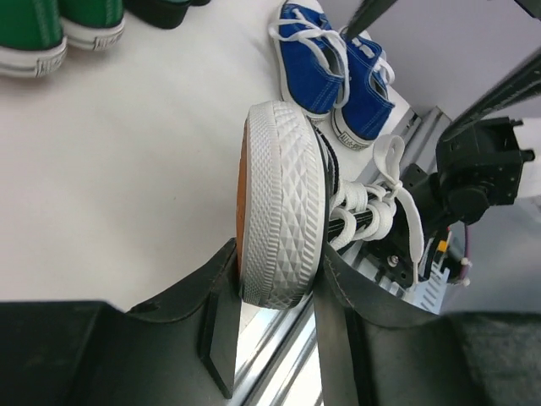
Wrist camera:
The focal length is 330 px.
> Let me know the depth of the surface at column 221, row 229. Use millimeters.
306
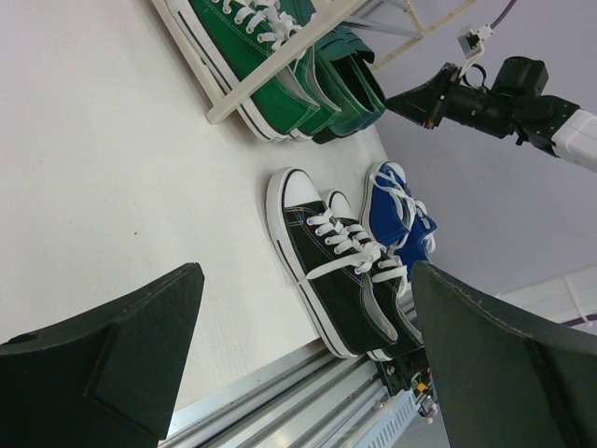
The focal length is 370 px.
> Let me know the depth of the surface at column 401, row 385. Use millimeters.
534
